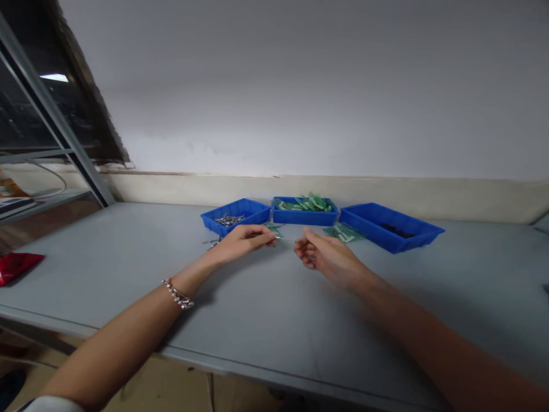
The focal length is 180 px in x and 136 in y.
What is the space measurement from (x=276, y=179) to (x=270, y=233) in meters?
0.25

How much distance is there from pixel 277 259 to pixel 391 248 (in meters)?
0.21

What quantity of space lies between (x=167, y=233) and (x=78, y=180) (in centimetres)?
46.6

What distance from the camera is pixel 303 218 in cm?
43.9

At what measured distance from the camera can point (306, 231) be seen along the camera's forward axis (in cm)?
28.7

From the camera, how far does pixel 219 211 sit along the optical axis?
422 mm

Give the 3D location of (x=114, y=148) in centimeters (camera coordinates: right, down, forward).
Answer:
(-46.4, -22.2, 43.8)

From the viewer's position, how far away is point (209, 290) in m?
0.26

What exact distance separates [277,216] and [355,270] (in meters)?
0.23

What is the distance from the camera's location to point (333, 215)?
0.44 m

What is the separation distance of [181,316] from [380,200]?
1.617 ft

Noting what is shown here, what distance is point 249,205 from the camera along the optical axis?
471mm

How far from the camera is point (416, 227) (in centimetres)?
42.0

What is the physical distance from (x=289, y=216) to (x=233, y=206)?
0.15 m

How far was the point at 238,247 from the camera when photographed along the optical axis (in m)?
0.24

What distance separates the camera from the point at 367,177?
463 millimetres

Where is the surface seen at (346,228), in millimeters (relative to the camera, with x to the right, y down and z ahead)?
(153, 66, 429)

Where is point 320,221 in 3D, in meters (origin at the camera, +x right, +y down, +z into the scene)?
(0.102, 0.047, 0.444)
